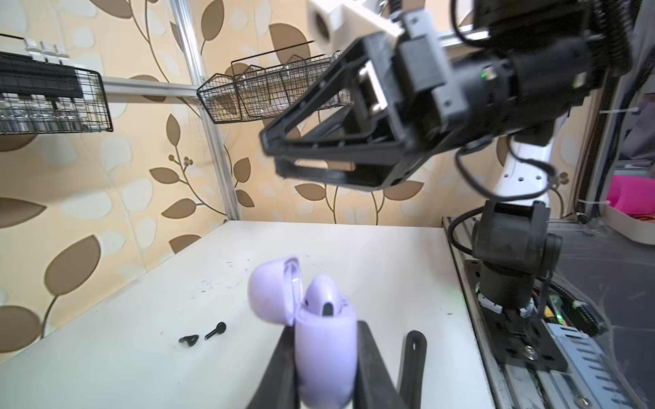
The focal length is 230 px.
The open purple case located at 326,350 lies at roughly 6.4 centimeters from the camera.
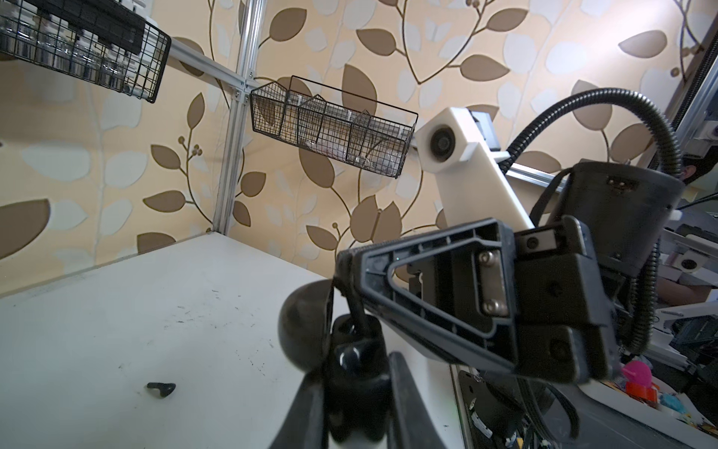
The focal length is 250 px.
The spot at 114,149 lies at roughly 47.2 centimeters from the camera.
